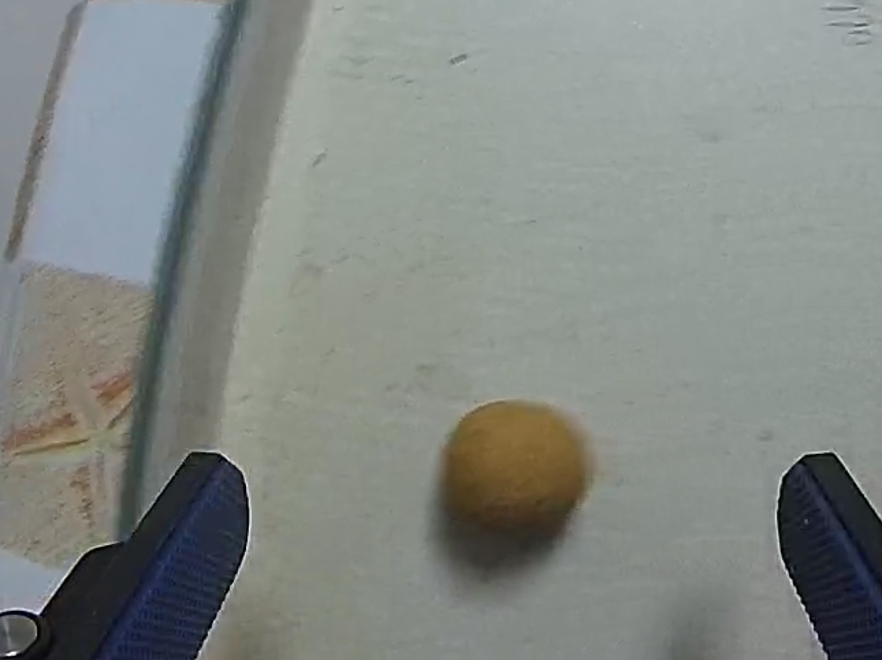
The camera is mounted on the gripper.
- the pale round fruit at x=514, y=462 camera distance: 14 cm
